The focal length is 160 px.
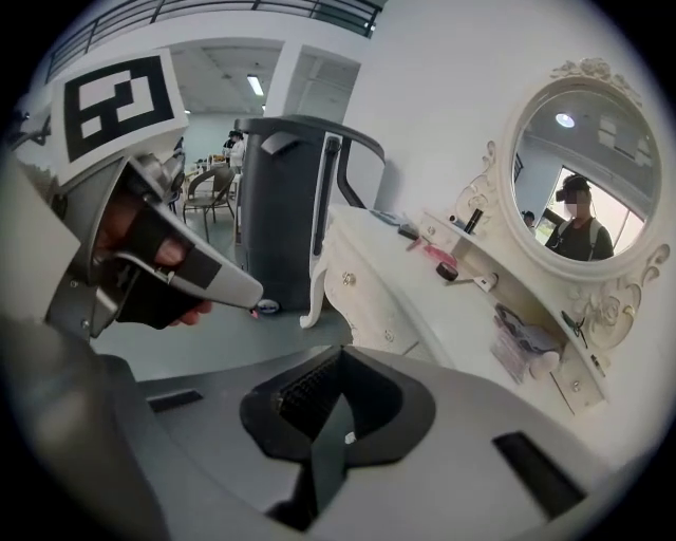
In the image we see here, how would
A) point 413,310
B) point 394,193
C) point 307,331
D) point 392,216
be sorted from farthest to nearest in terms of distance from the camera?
point 307,331 > point 394,193 > point 392,216 > point 413,310

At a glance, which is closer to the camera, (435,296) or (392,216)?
(435,296)

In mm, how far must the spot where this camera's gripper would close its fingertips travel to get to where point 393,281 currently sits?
181

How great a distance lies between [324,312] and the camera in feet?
3.568

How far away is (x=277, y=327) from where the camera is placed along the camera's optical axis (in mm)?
912

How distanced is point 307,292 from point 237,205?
103.7 cm

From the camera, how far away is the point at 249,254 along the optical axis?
2.342ft

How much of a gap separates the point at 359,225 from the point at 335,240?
0.086 metres

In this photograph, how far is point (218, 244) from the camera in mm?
1406

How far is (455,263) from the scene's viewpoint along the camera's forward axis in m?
0.349

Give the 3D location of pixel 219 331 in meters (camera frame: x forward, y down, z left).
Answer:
(0.771, 0.350, 0.707)

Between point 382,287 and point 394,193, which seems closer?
point 382,287

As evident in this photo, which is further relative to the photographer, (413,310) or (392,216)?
(392,216)

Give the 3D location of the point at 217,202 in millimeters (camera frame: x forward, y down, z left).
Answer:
(1203, -636, 1145)

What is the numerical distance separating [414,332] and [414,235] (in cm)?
31.5

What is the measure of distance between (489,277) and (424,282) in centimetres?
29.9

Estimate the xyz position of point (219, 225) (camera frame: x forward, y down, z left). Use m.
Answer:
(1.659, -0.559, 1.494)

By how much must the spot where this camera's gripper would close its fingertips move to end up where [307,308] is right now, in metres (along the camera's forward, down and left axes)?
(0.909, 0.187, 0.207)

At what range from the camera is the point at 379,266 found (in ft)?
0.938

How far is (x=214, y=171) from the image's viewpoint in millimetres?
1283

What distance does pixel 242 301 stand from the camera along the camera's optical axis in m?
0.100

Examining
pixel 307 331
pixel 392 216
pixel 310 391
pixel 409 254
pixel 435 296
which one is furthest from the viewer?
pixel 307 331

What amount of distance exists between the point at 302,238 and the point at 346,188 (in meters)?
0.304

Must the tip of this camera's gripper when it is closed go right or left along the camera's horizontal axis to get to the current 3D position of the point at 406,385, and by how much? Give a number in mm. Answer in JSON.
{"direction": "right", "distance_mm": 34}

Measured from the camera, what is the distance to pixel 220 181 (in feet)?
4.244

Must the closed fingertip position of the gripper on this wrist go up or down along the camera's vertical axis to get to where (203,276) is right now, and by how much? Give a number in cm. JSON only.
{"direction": "up", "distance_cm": 5.0}

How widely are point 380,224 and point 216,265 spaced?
0.473m
